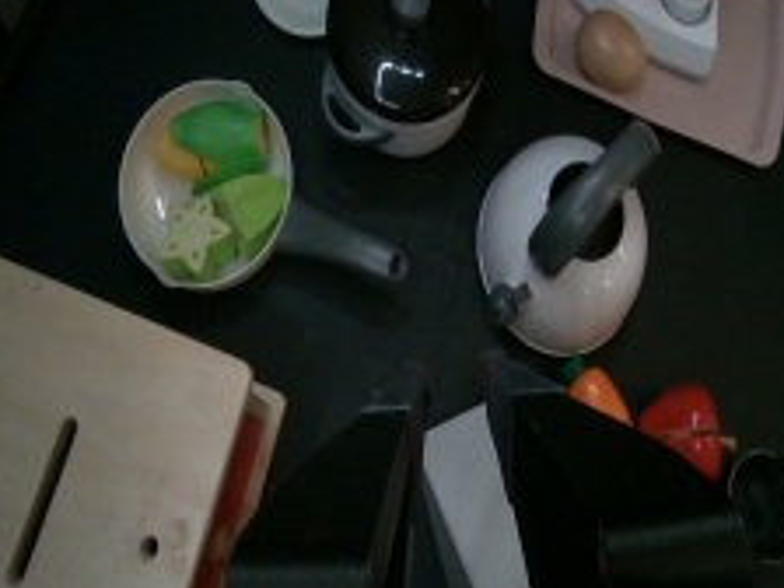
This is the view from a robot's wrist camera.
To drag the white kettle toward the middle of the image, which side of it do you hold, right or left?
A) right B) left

B)

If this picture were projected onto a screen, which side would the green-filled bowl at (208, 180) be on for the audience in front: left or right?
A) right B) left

B)

